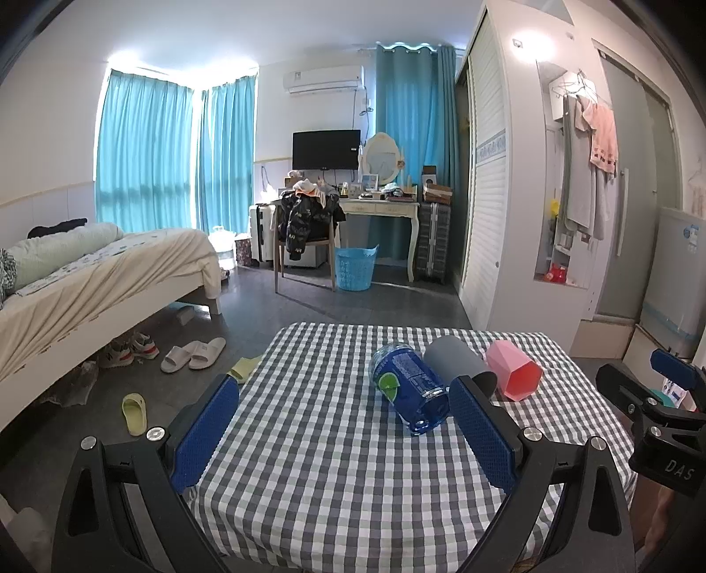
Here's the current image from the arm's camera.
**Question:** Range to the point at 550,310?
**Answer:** Roughly 1.12 m

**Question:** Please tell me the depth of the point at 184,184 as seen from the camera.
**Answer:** Roughly 2.86 m

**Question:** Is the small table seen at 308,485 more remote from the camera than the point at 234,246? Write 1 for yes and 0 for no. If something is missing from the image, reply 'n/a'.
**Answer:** 0

